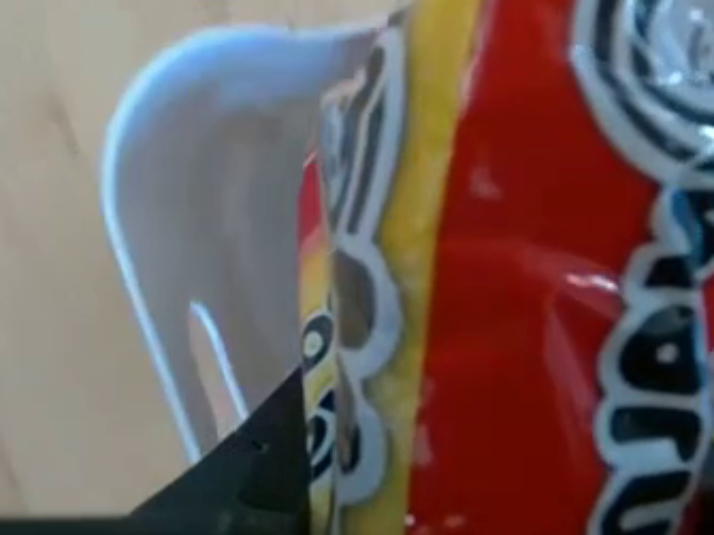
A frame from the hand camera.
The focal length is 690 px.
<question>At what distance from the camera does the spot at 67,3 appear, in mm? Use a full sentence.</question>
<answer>The spot at 67,3 appears at a camera distance of 164 mm.</answer>
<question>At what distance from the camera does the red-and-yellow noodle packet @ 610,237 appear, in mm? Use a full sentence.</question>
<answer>The red-and-yellow noodle packet @ 610,237 appears at a camera distance of 53 mm.</answer>
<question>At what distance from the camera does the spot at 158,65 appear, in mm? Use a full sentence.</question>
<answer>The spot at 158,65 appears at a camera distance of 167 mm.</answer>
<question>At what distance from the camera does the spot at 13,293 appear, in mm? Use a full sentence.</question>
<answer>The spot at 13,293 appears at a camera distance of 172 mm.</answer>
